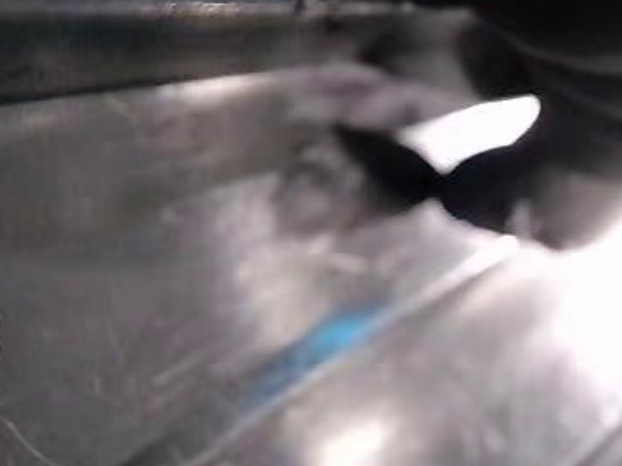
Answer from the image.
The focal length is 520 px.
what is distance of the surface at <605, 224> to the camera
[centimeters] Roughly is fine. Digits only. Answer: 10
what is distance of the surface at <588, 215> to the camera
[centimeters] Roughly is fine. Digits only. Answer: 10
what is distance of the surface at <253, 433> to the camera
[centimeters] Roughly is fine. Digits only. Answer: 11
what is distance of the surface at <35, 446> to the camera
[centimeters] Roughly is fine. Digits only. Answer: 8
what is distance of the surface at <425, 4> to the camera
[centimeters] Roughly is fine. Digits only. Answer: 7
